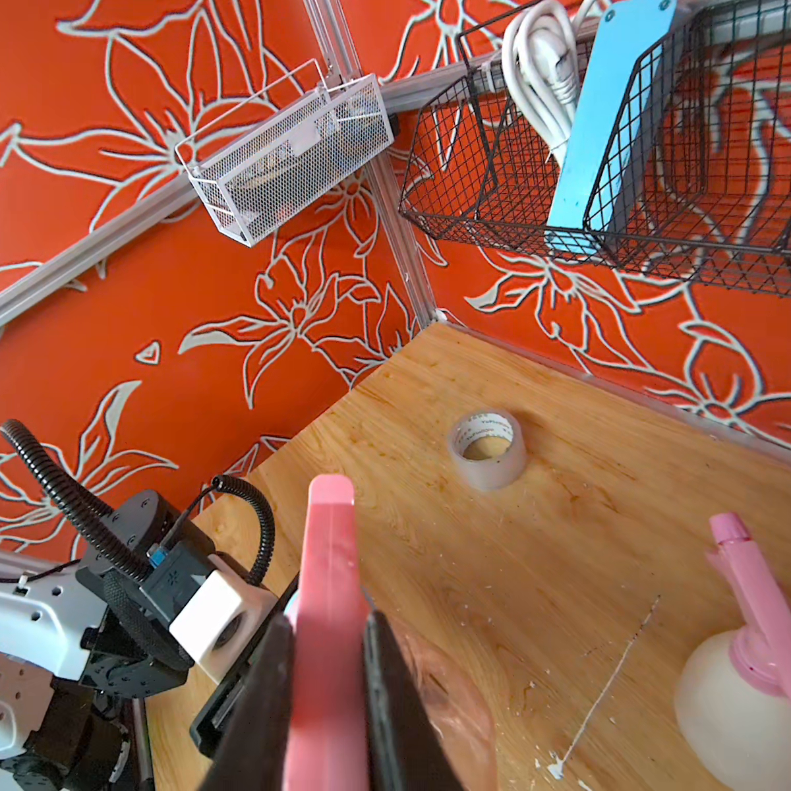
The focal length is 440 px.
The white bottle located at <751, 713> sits 0.321 metres from the gripper's fingertips.
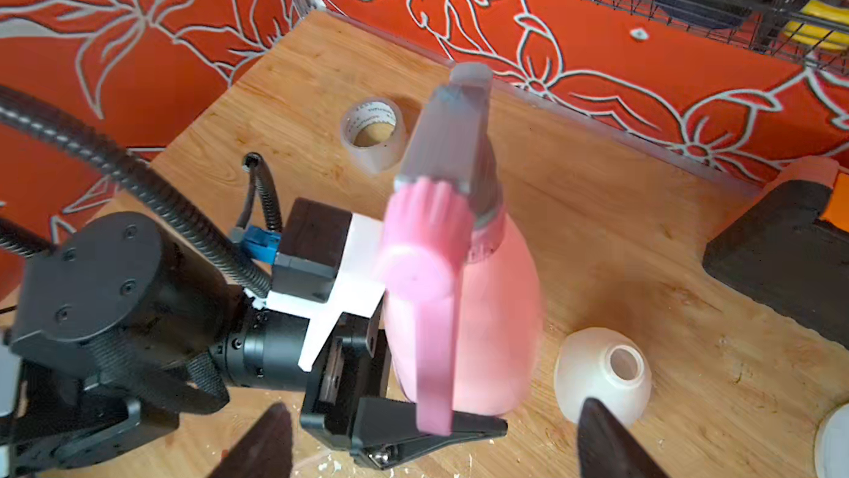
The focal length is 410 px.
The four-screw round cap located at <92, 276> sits 0.169 metres from the gripper's fingertips.
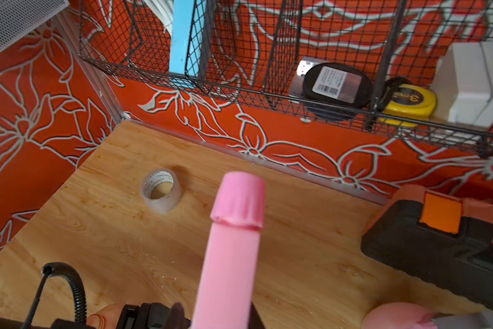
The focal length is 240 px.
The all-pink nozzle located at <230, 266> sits 0.036 metres from the gripper's fingertips.
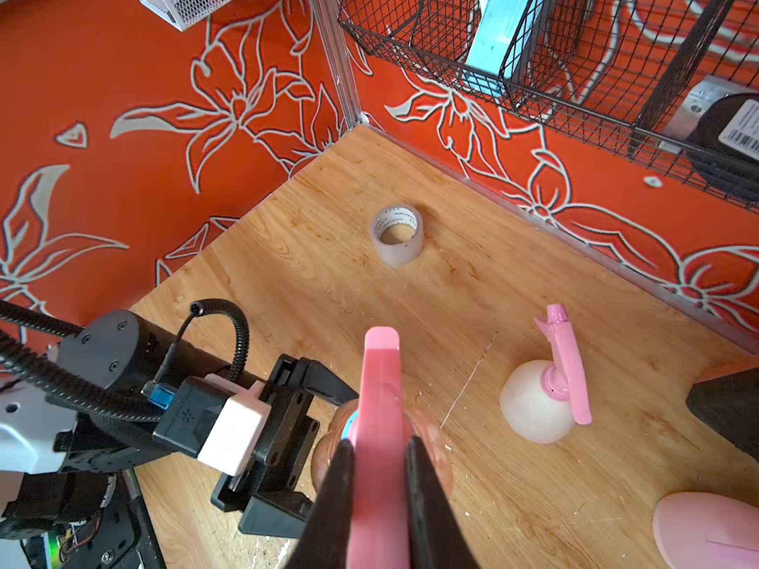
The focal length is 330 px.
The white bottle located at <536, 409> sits 0.301 metres from the gripper's fingertips.
